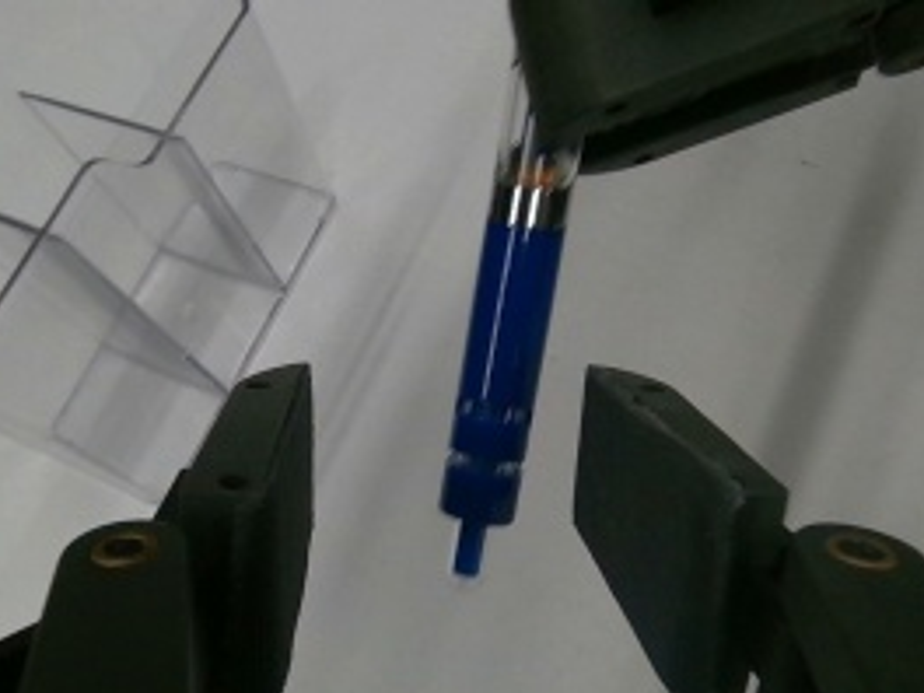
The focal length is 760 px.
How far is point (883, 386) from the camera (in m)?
0.215
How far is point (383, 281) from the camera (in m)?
0.260
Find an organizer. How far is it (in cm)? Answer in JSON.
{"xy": [47, 267], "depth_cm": 16.7}
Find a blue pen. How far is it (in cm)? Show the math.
Position in the image: (505, 323)
Edge pixels: (463, 576), (540, 149)
Apparent size = sqrt((540 - 463)^2 + (576 - 149)^2) = 434 px
Physical size ≈ 6.3 cm
Depth = focal length * physical size / apparent size = 760 * 6.3 / 434 = 11.0 cm
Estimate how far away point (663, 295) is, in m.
0.238
